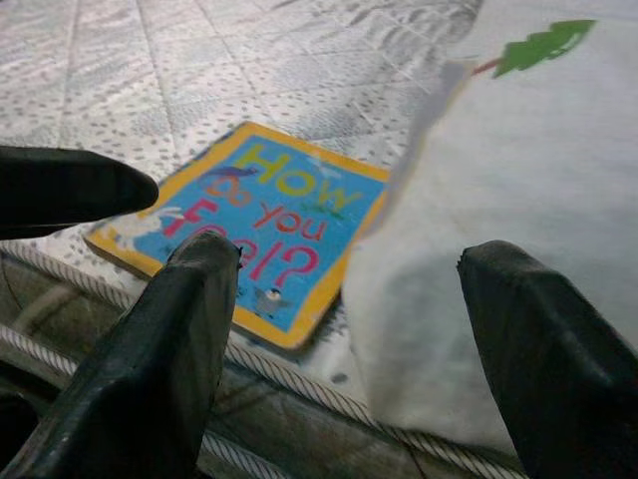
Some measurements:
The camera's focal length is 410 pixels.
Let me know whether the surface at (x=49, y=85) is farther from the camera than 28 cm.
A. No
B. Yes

B

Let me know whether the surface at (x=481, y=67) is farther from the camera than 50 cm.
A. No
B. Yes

A

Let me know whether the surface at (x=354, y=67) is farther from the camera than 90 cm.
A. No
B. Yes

A

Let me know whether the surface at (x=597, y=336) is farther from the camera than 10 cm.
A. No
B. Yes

A

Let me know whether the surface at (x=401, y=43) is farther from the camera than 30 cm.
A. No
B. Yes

B

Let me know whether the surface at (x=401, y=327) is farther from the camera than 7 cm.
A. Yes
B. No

A

